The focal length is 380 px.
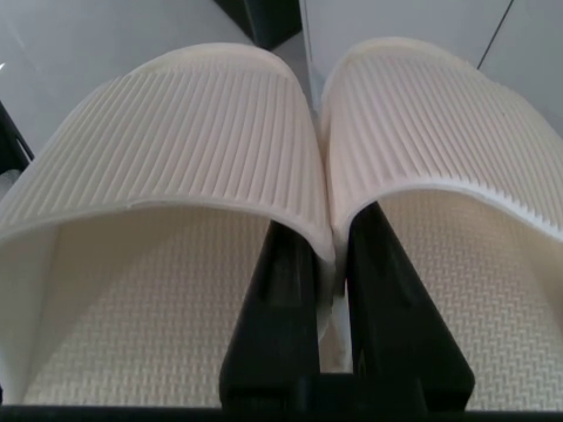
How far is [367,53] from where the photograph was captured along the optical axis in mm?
167

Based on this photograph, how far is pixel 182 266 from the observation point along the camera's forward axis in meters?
0.144

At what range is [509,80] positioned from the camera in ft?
1.115

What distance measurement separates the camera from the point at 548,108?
32.5cm
